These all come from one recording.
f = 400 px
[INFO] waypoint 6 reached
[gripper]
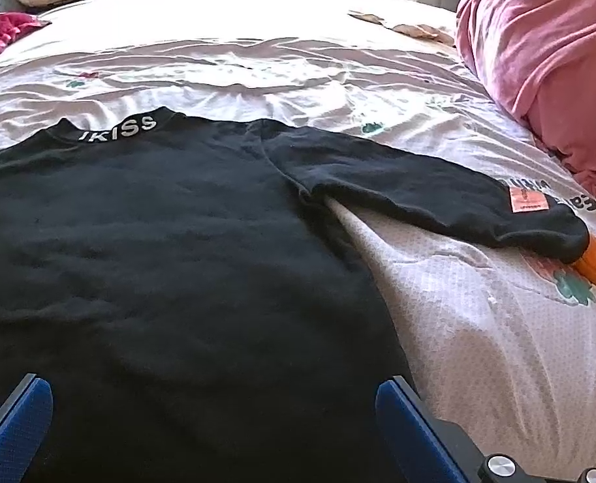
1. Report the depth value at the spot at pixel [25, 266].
around 243 millimetres
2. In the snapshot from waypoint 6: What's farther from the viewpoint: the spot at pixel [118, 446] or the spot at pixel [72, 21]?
the spot at pixel [72, 21]
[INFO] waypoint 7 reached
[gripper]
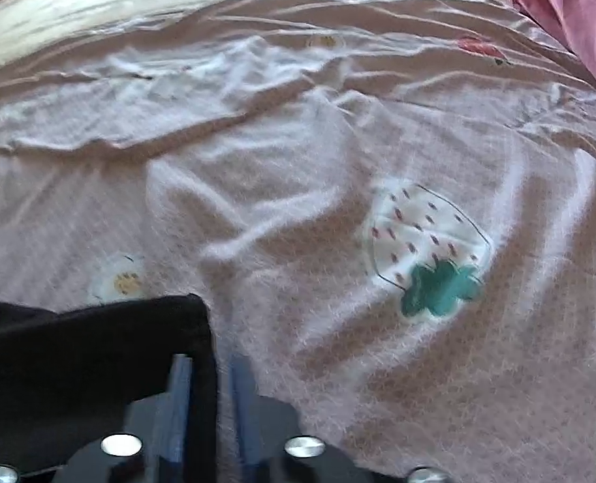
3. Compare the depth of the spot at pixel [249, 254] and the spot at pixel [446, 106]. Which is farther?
the spot at pixel [446, 106]
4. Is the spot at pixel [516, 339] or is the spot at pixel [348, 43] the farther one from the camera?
the spot at pixel [348, 43]
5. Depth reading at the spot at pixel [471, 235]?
around 169 millimetres
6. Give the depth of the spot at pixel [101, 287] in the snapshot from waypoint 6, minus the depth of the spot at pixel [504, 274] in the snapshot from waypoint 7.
84 millimetres
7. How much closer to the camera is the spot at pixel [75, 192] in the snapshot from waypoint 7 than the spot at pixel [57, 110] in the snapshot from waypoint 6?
273 millimetres
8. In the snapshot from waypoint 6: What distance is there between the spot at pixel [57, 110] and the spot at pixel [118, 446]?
around 499 millimetres
